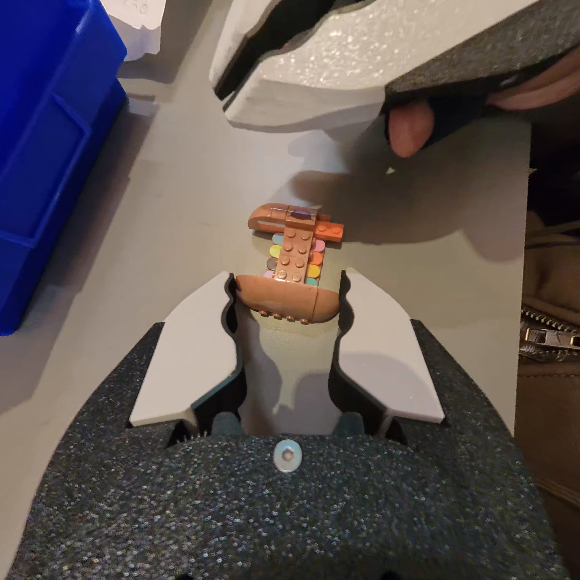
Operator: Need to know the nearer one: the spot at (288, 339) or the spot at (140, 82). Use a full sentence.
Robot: In the comparison between the spot at (288, 339) and the spot at (140, 82), the closer to the camera is the spot at (288, 339).
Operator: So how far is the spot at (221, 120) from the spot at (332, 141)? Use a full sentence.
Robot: The distance separating the spot at (221, 120) and the spot at (332, 141) is roughly 3.2 in.
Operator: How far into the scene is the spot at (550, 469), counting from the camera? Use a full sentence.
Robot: The camera sees the spot at (550, 469) at a depth of 4.9 in.
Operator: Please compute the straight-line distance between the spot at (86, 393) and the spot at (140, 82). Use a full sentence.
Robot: Measured in 3D, the distance from the spot at (86, 393) to the spot at (140, 82) is 8.8 in.
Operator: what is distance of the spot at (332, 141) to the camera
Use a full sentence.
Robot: Measured from the camera, the spot at (332, 141) is 6.5 in away.
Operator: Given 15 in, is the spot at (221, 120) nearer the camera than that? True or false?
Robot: True
